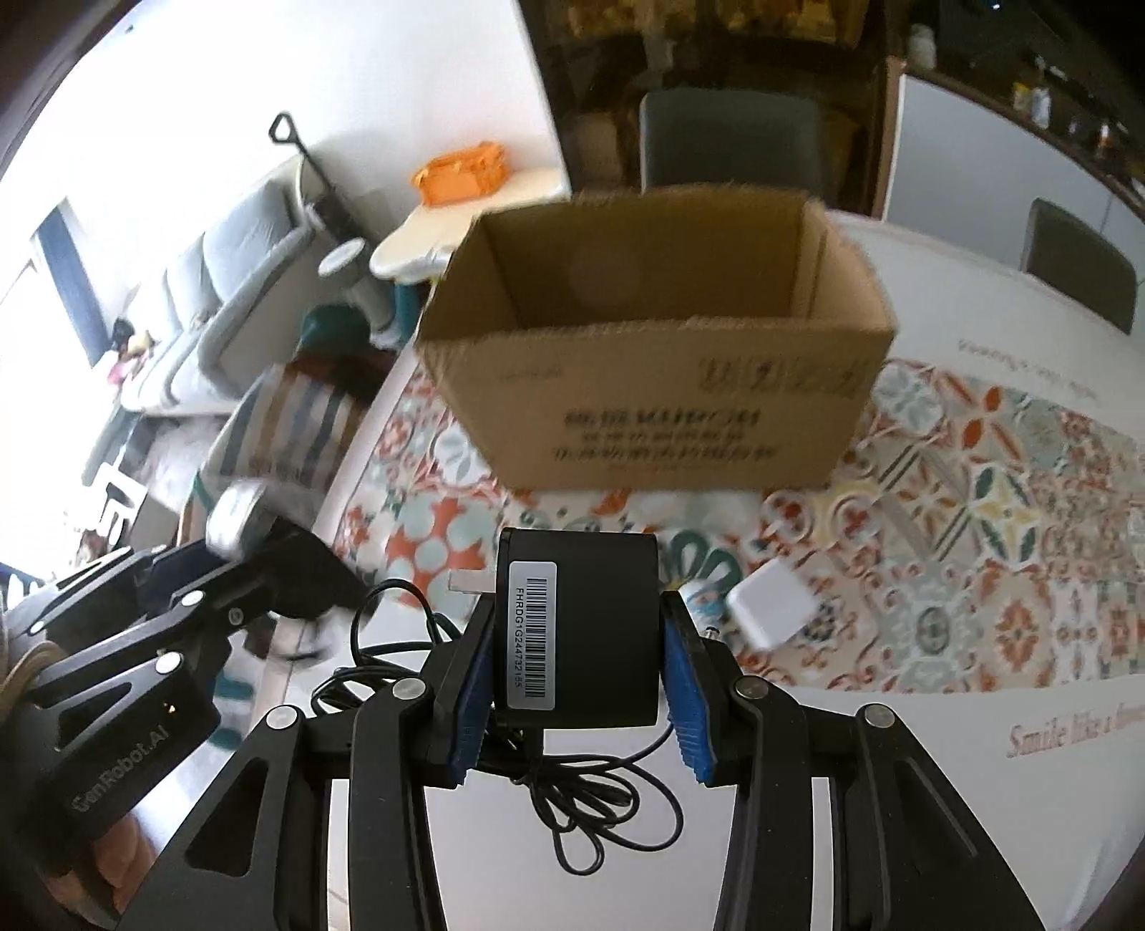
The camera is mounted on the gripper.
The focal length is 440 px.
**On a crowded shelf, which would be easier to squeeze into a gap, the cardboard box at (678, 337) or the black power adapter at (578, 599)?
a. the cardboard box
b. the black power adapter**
b

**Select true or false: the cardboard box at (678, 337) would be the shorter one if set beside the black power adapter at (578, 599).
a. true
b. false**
b

